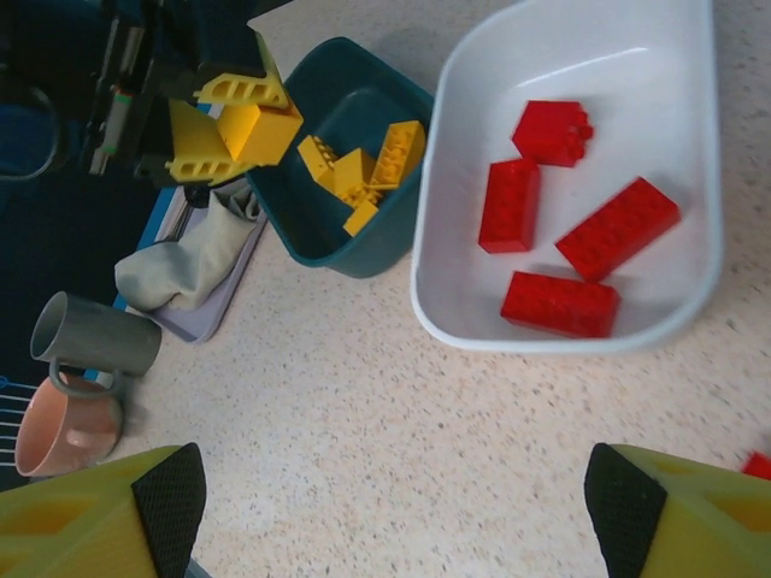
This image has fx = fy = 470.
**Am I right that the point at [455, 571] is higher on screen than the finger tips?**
no

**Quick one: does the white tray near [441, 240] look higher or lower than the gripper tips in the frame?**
higher

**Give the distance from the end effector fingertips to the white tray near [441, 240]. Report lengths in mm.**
roughly 240 millimeters

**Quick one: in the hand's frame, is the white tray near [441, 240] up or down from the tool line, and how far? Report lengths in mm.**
down: 37 millimeters

